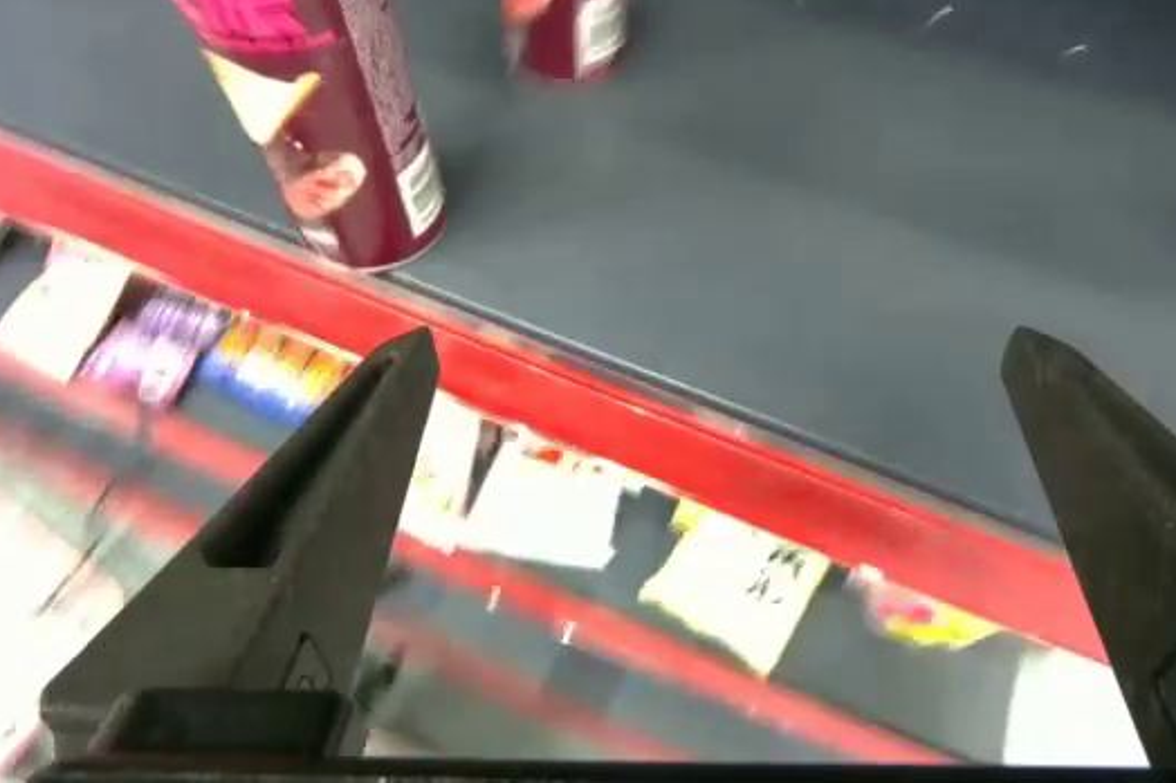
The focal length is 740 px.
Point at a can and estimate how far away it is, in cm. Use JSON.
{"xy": [299, 41], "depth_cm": 23.0}
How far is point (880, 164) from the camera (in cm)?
38.9
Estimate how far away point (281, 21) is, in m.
0.222
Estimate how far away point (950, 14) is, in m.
0.448
